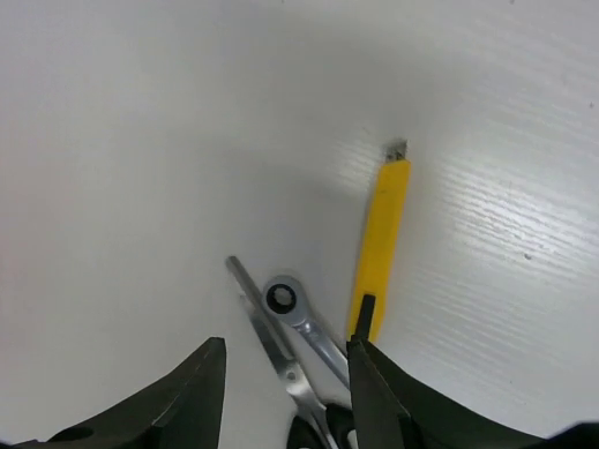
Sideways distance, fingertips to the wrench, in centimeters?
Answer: Left 0.2 centimetres
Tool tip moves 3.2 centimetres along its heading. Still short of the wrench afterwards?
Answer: Yes
